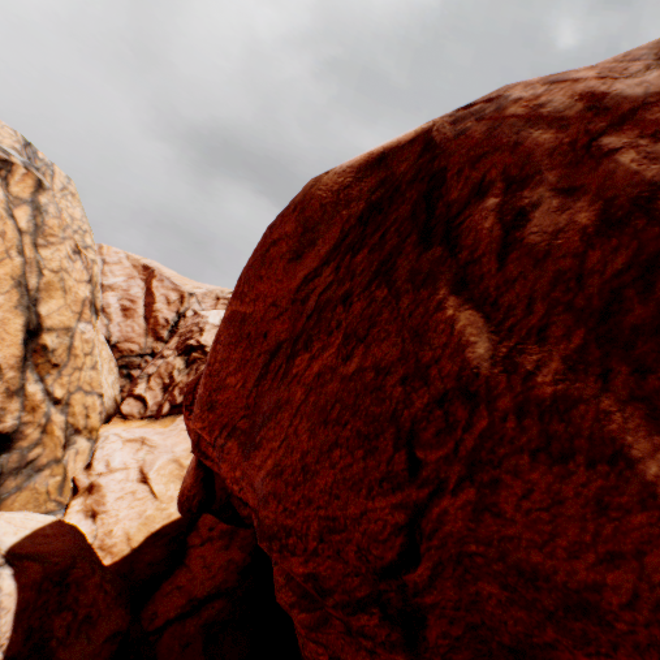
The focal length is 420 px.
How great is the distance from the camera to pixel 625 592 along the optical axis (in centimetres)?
293

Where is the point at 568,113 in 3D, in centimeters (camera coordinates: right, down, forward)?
(270, -244, 472)

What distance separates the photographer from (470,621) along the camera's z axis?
4.26m

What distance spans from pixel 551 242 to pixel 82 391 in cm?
2557

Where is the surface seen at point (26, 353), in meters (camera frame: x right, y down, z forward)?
(-14.39, 1.16, 20.31)

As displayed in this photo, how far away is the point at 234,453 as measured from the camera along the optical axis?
7118 millimetres

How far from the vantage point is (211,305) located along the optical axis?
3964cm

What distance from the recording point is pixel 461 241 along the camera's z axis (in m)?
4.70

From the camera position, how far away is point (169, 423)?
27.0 meters

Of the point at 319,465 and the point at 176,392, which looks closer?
the point at 319,465

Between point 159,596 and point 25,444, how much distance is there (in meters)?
9.83

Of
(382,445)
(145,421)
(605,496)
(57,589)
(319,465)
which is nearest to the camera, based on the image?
(605,496)

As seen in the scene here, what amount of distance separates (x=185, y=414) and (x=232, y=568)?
1416 centimetres

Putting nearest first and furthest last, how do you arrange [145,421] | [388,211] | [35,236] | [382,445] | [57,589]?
[382,445]
[388,211]
[57,589]
[35,236]
[145,421]

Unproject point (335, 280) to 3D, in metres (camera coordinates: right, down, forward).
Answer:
(0.08, -0.68, 5.82)

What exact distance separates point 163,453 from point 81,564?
18.1 m

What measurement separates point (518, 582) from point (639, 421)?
1818mm

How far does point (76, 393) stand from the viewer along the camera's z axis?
23189 mm

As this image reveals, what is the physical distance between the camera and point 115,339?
39455 mm

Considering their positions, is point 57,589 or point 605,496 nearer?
point 605,496

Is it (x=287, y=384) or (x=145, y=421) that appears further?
(x=145, y=421)

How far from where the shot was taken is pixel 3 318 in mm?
19172

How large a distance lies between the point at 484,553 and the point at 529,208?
3.60 m
